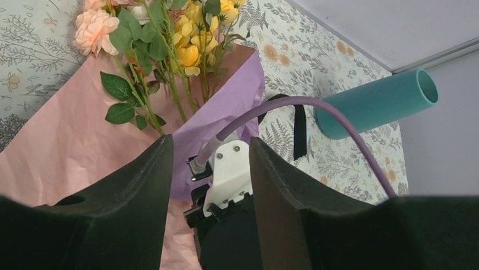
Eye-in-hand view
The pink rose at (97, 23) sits 0.316 m from the gripper's fingertips.
